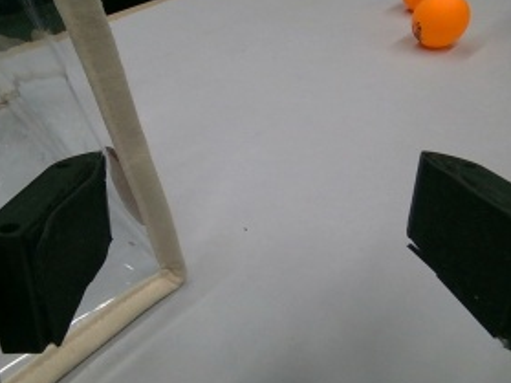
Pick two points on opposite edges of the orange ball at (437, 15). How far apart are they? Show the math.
True size ≈ 3.7 cm
Edges: (423, 1), (458, 36)
Apparent size = √((458 - 423)² + (36 - 1)²) = 49 px
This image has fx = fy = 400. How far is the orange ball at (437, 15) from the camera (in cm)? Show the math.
Distance = focal length × true size / apparent size = 400 × 3.7 / 49 = 30.2 cm
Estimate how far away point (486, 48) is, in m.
0.312
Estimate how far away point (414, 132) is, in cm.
23.3
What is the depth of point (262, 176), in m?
0.216
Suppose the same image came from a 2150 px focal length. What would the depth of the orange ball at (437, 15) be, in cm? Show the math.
Distance = focal length × true size / apparent size = 2150 × 3.7 / 49 = 162.3 cm
